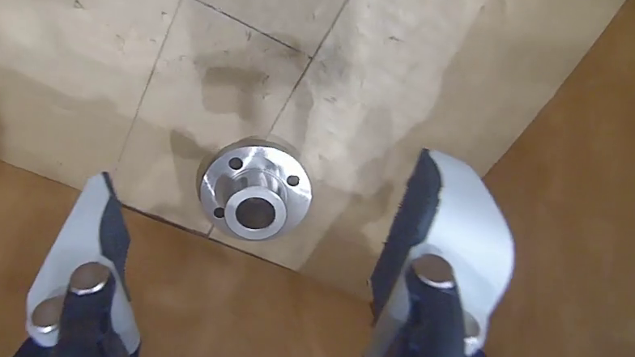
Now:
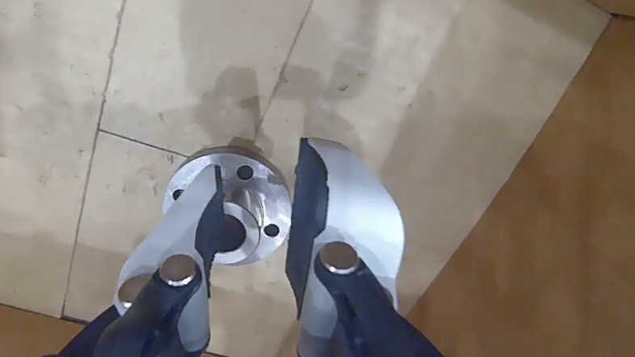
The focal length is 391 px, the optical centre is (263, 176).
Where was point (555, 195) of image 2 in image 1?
[603, 101]
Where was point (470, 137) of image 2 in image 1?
[528, 48]
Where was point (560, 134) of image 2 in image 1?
[610, 51]
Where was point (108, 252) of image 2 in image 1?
[164, 131]
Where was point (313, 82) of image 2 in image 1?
out of view
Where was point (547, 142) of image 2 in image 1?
[596, 59]
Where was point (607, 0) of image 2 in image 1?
out of view
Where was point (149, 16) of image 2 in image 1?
out of view
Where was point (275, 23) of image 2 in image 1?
out of view
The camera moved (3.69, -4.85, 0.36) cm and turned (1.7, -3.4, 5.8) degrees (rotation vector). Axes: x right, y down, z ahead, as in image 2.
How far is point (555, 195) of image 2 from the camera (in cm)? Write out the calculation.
Match in image 1: (603, 101)
Lens distortion: too large to triangulate
Depth ≈ 14.1 cm
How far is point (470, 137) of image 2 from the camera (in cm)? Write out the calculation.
Match in image 1: (528, 48)
Lens distortion: too large to triangulate
Depth ≈ 15.9 cm
